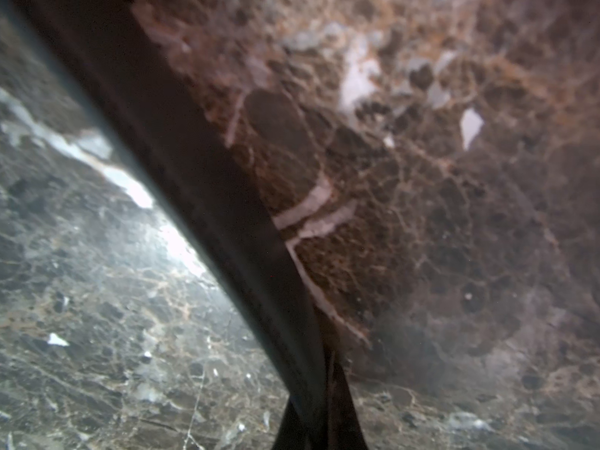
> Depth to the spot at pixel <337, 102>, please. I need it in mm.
64
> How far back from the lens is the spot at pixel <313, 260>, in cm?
8.0
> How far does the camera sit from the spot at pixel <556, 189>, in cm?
6.3
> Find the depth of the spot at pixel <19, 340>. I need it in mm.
111
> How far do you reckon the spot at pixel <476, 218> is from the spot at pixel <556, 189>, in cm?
2.1
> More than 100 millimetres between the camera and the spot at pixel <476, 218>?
nope
